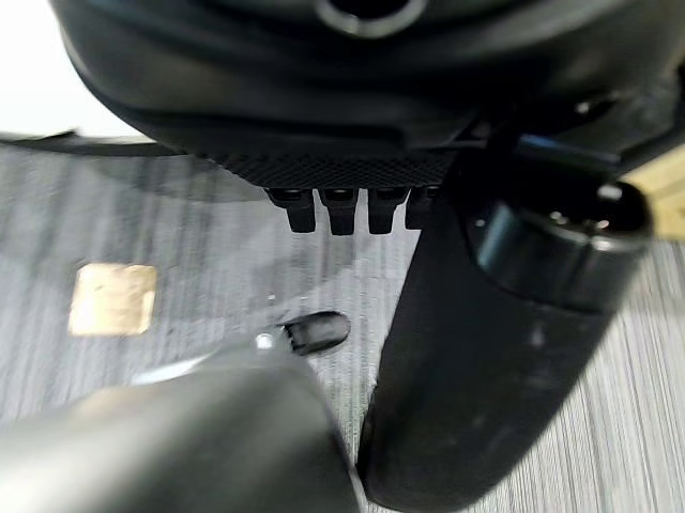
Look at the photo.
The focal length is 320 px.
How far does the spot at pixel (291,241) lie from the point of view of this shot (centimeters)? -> About 65.0cm
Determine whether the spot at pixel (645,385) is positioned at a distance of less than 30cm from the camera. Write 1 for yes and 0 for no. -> 0
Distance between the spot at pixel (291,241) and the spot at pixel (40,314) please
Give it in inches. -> About 17.3in
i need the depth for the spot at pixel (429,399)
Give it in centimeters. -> About 6.1cm
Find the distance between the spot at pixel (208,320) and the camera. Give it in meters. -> About 0.587m
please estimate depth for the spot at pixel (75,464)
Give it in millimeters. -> About 78mm
